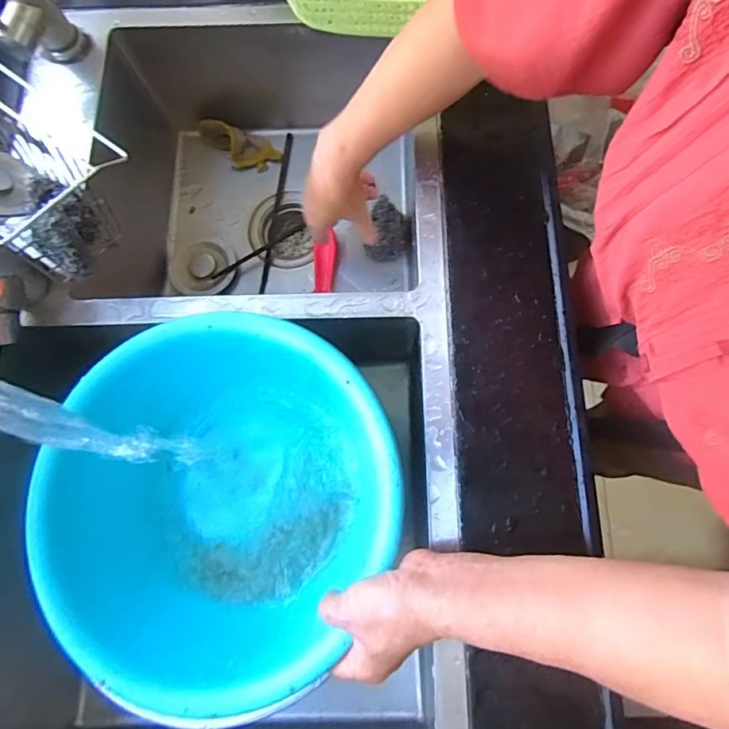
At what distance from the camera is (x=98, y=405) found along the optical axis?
0.45m

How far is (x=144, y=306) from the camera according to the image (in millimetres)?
471

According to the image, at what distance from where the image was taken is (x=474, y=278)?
1.482 feet

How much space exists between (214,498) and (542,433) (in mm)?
323

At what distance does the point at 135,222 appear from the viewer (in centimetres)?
71.1

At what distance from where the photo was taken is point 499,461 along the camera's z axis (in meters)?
0.42

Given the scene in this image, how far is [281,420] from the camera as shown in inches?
20.78

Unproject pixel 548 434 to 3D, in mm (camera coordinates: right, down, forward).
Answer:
(155, 57, 427)

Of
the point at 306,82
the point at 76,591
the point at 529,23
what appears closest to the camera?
the point at 529,23

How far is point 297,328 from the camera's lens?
437 millimetres

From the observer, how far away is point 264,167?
68.7cm

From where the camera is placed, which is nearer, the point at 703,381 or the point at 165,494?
the point at 703,381

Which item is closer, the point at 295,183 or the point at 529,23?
the point at 529,23

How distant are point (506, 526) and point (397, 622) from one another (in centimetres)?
11.7

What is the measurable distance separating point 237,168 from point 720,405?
2.065 ft

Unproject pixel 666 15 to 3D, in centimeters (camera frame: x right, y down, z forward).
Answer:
(14.7, -17.0, 22.4)

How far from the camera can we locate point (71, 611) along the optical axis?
44.3 cm

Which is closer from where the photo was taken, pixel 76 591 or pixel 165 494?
pixel 76 591

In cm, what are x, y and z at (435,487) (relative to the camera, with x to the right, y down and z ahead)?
(5.8, 9.8, 42.3)

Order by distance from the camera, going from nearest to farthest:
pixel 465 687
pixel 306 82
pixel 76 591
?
pixel 465 687 < pixel 76 591 < pixel 306 82

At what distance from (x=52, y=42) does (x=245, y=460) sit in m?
0.46

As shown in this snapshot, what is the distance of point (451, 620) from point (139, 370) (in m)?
0.32

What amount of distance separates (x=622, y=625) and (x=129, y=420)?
0.41 m
